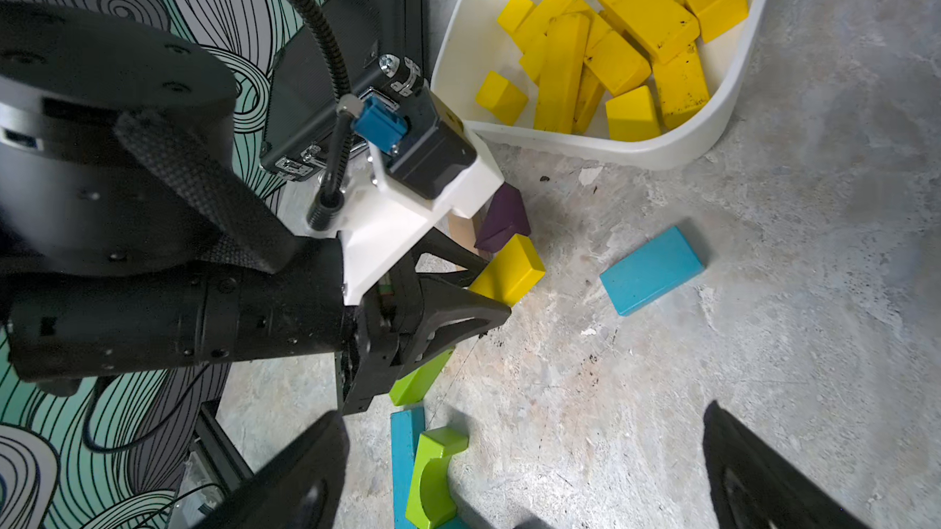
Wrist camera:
In the pointing direction, the distance still to close between the jaws and the smooth white plastic bin @ (658, 154) is 13.4 cm.
Lining my fingers up with the smooth white plastic bin @ (658, 154) takes a sideways move of 7.8 cm right.
